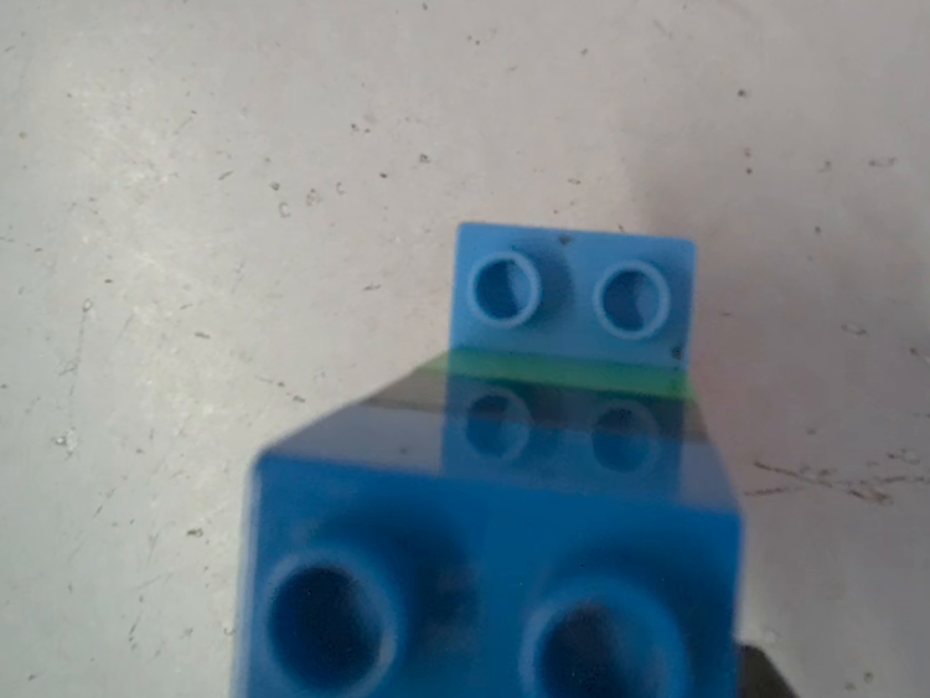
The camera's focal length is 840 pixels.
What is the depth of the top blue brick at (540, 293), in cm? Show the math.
True span ≈ 3.1 cm
Opposite edges: (454, 287), (692, 306)
Apparent span = √((692 − 454)² + (306 − 287)²) = 239 px
Depth = focal length × true span ÷ apparent span = 840 × 3.1 ÷ 239 = 10.9 cm
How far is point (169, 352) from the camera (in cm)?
17.9
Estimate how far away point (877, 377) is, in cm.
15.8
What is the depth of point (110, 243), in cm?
18.2
